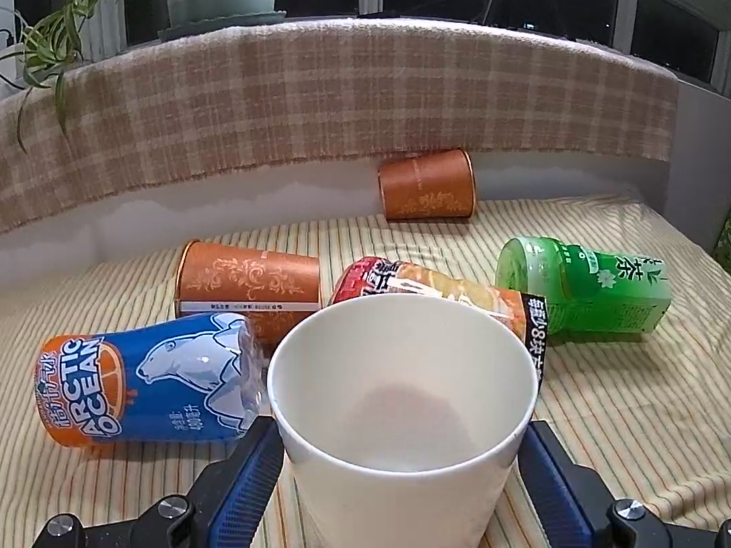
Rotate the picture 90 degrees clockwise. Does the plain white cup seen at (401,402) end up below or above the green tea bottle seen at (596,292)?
Above

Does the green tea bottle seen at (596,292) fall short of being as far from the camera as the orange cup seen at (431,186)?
Yes

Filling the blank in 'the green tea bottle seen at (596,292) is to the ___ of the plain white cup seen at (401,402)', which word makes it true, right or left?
Right

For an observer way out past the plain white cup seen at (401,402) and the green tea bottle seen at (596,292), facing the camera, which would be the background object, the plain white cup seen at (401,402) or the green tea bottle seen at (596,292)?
The plain white cup

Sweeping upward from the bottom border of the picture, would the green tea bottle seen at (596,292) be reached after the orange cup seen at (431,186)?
No

